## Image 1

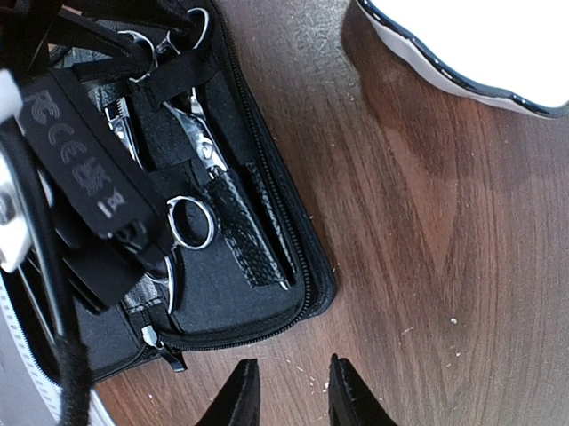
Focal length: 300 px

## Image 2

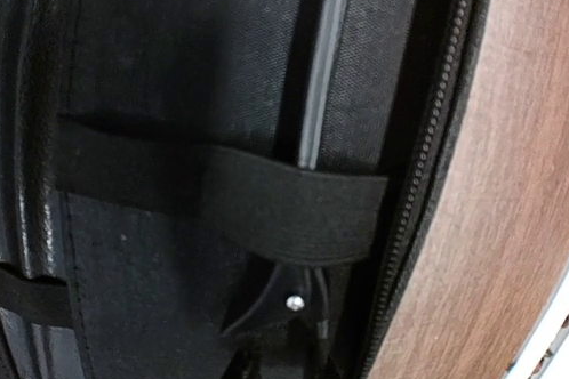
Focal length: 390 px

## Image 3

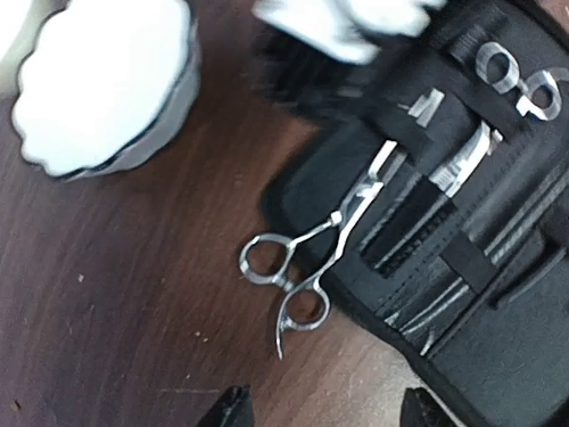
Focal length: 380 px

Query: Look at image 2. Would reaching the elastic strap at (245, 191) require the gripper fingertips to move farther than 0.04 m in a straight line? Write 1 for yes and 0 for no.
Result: 1
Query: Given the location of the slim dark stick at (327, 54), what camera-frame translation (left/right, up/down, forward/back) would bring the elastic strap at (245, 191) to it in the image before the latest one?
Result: Right by 0.015 m, up by 0.025 m and back by 0.005 m.
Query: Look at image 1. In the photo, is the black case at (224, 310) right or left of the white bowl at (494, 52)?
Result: Left.
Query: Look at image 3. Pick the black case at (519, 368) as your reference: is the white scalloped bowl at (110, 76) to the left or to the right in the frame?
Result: Left.
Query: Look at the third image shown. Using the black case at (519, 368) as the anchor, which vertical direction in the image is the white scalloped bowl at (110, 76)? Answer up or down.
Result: Up.
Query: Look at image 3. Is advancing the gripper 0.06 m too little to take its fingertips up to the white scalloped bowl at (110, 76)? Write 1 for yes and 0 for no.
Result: 1
